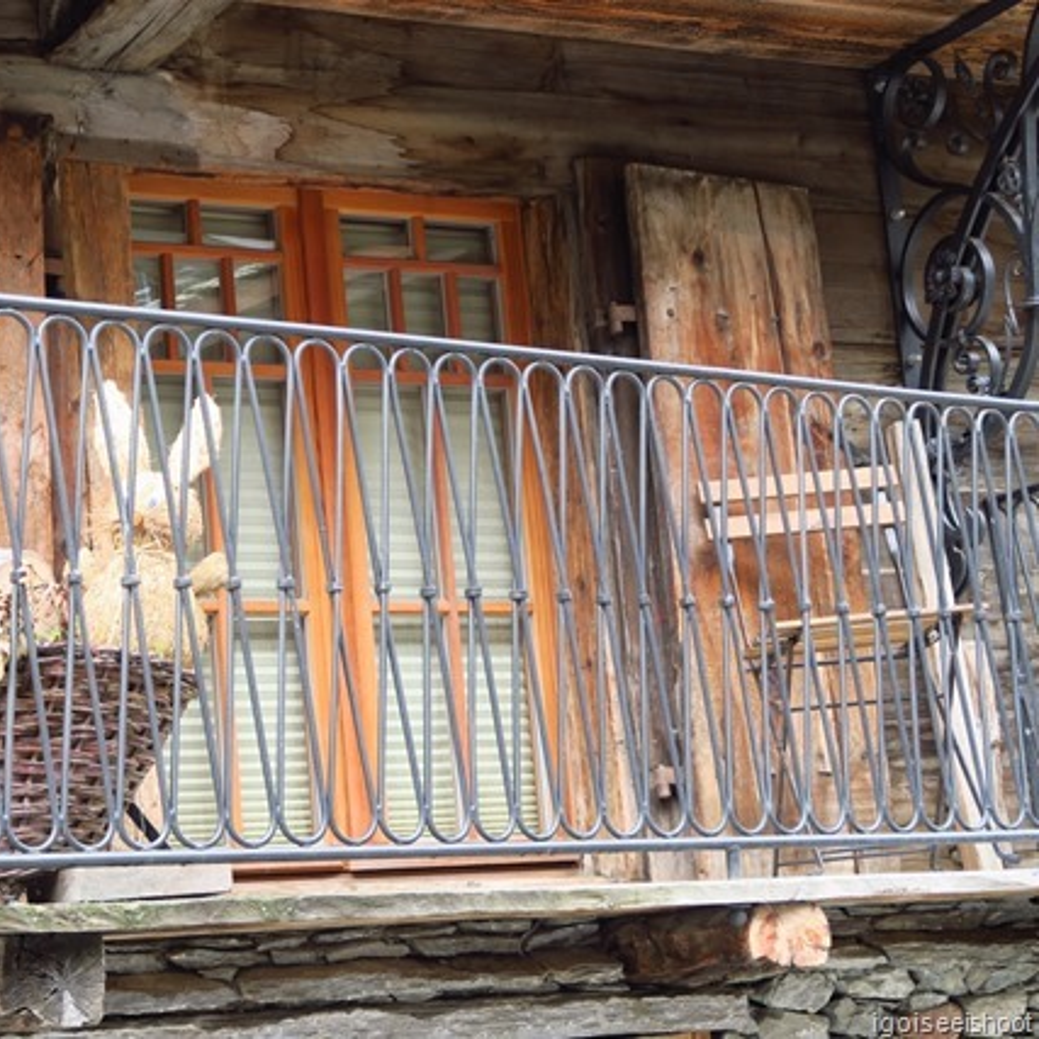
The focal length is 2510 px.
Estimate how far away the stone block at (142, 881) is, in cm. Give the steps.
Endpoints: (53, 885), (234, 881)
Physical size: about 36.4 cm
Size in pixels = sqrt((234 - 53)^2 + (885 - 881)^2) = 181 px
Distance = focal length * physical size / size in pixels = 2510 * 36.4 / 181 = 504.8 cm
